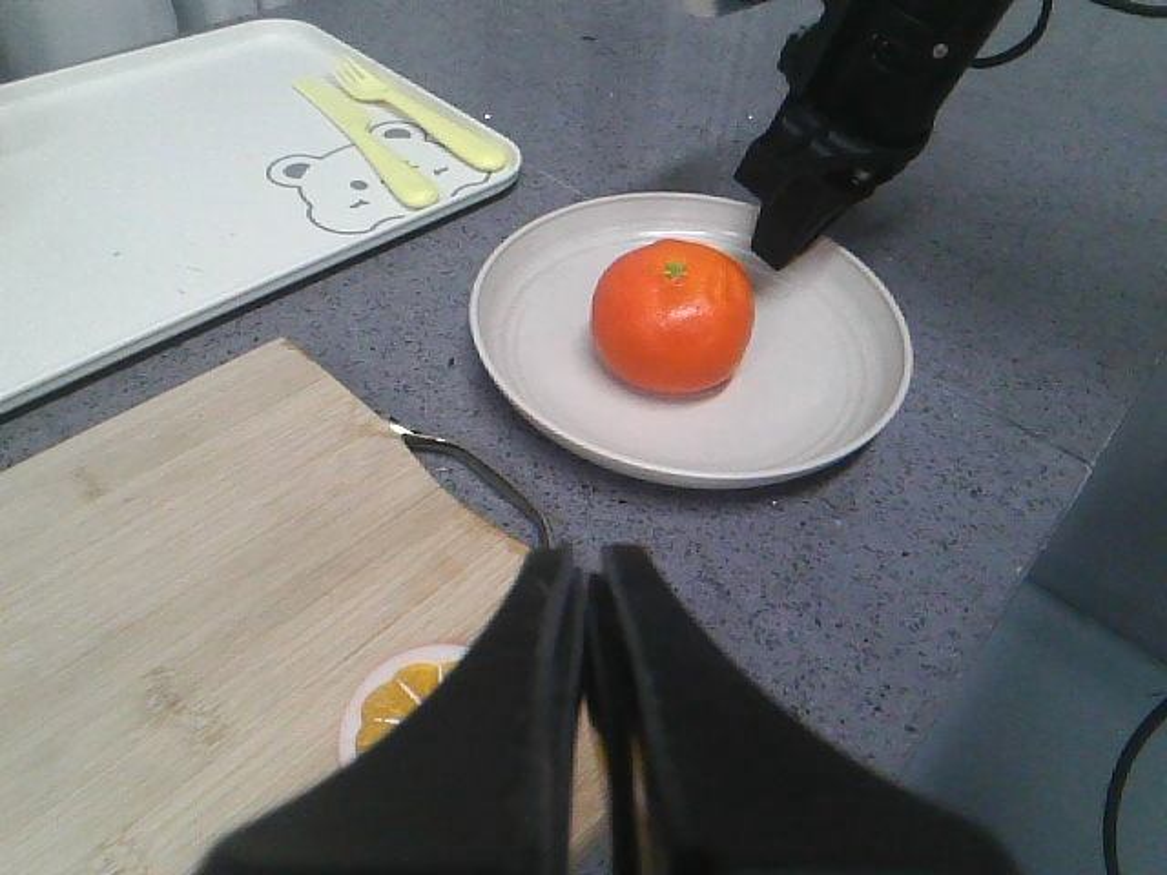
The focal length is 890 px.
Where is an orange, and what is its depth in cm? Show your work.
Pixel: (675, 299)
Opposite edges: (591, 316), (753, 316)
Size in pixels = 753 - 591 = 162 px
Physical size: about 7.0 cm
Distance from the camera = focal length * physical size / size in pixels = 890 * 7.0 / 162 = 38.5 cm
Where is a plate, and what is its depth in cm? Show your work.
Pixel: (821, 381)
Opposite edges: (475, 340), (908, 340)
Size in pixels = 908 - 475 = 433 px
Physical size: about 19.3 cm
Distance from the camera = focal length * physical size / size in pixels = 890 * 19.3 / 433 = 39.7 cm
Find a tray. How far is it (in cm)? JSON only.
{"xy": [175, 183], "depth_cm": 49.6}
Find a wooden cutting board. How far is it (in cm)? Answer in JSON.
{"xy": [237, 545], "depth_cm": 31.5}
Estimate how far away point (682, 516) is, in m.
0.358
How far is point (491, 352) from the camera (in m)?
0.390
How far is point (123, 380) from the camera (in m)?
0.391
